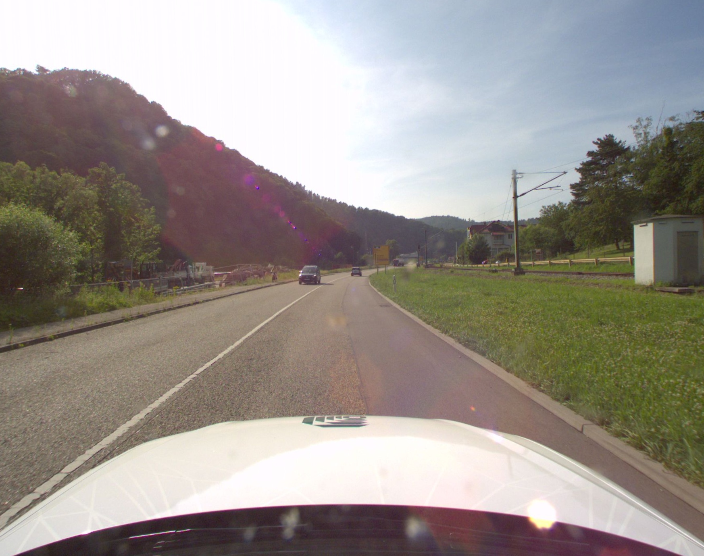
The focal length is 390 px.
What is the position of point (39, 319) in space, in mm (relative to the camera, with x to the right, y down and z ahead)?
(-8506, 1119, 10121)

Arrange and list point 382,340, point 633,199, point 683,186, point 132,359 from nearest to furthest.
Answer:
point 132,359 < point 382,340 < point 683,186 < point 633,199

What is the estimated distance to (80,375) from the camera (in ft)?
18.3

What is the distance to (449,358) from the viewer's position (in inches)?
267

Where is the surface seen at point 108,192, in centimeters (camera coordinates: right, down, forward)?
(-2846, -979, 4358)

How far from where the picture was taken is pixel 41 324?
989 centimetres

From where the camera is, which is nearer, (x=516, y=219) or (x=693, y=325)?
(x=693, y=325)

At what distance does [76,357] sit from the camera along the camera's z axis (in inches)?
267

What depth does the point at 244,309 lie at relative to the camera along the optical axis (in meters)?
15.2

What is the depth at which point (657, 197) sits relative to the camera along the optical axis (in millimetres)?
49304

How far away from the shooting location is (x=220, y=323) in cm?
1113

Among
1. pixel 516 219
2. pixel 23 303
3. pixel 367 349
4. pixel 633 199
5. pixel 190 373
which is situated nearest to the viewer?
pixel 190 373

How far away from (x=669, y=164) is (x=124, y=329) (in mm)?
59510

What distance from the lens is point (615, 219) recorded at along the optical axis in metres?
50.4

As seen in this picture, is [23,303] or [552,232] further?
[552,232]

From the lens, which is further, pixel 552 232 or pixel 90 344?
pixel 552 232

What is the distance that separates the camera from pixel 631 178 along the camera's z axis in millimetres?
57170

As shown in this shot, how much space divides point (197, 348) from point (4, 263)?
30.3 feet

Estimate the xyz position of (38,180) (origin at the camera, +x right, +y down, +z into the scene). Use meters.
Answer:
(-24.20, -7.41, 28.41)

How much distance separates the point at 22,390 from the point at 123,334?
4.42 meters

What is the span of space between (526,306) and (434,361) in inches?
254

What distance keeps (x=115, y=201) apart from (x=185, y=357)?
4836 centimetres

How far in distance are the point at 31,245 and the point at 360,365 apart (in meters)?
12.6
